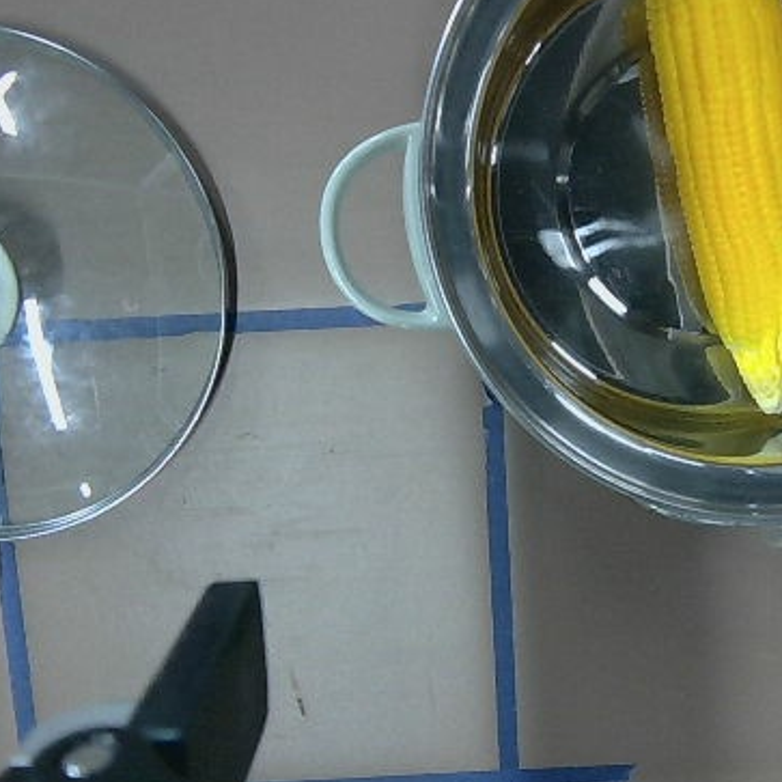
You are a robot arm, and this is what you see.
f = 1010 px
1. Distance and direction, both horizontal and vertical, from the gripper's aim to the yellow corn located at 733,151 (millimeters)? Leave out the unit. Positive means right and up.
(72, 71)
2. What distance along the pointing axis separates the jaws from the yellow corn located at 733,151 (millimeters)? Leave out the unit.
233
